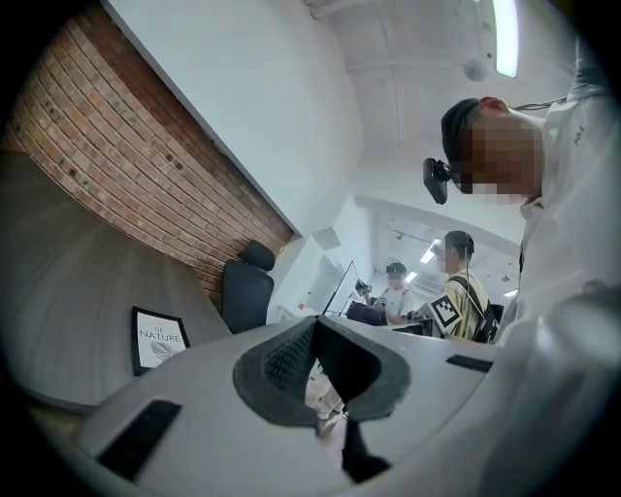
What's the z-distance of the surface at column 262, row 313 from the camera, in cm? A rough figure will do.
106

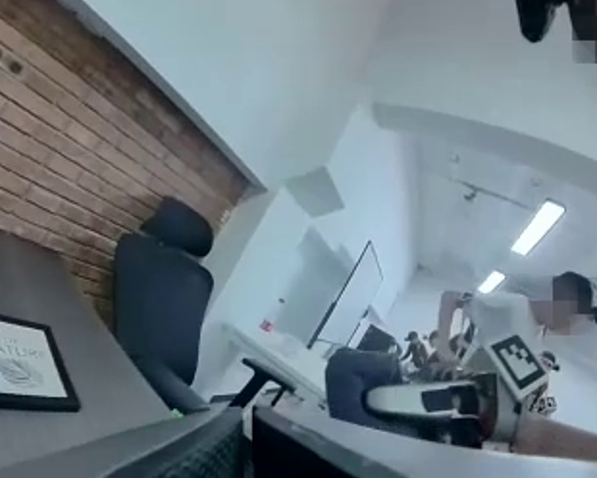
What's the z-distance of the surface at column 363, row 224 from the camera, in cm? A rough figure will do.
257

